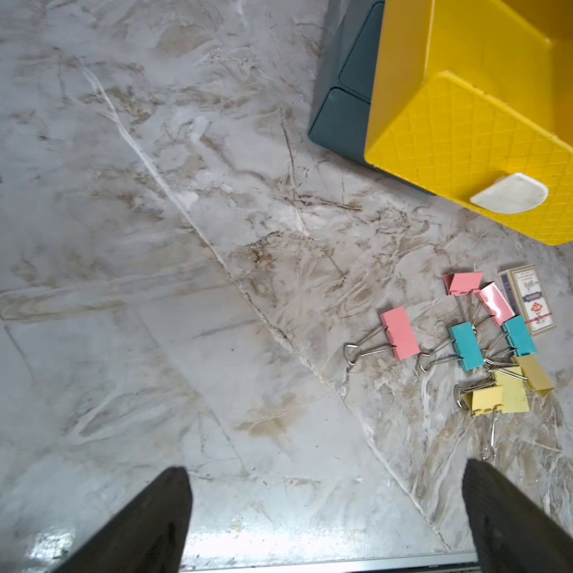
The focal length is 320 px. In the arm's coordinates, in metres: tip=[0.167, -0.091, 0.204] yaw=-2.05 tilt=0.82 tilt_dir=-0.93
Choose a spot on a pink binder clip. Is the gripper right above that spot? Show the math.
Pink binder clip: pixel (491, 295)
Going straight down, the gripper lands at: (228, 420)
Offset right in the picture ≈ 0.318 m
Offset up in the picture ≈ 0.132 m
Picture right, in the arm's axes = (cos(yaw), sin(yaw)) = (cos(-2.05), sin(-2.05)) = (-0.461, -0.887)
Picture up, in the arm's axes = (-sin(yaw), cos(yaw)) = (0.887, -0.461)
Move = offset right · picture right + offset up · picture up = 0.318 · (-0.461, -0.887) + 0.132 · (0.887, -0.461) = (-0.030, -0.343) m
Goal = tip + move = (0.167, -0.091) + (-0.030, -0.343) = (0.137, -0.434) m
Length of the move = √((-0.030)² + (-0.343)²) = 0.344 m
Lined up (within 0.02 m)? 0.344 ≥ 0.02, so no
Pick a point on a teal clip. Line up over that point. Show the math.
Teal clip: pixel (462, 333)
Going straight down, the gripper lands at: (228, 420)
Offset right in the picture ≈ 0.258 m
Offset up in the picture ≈ 0.081 m
Picture right, in the arm's axes = (cos(yaw), sin(yaw)) = (cos(-2.05), sin(-2.05)) = (-0.461, -0.887)
Picture up, in the arm's axes = (-sin(yaw), cos(yaw)) = (0.887, -0.461)
Move = offset right · picture right + offset up · picture up = 0.258 · (-0.461, -0.887) + 0.081 · (0.887, -0.461) = (-0.047, -0.266) m
Goal = tip + move = (0.167, -0.091) + (-0.047, -0.266) = (0.120, -0.357) m
Length of the move = √((-0.047)² + (-0.266)²) = 0.270 m
Lined up before the move (within 0.02 m)? 0.270 ≥ 0.02, so no
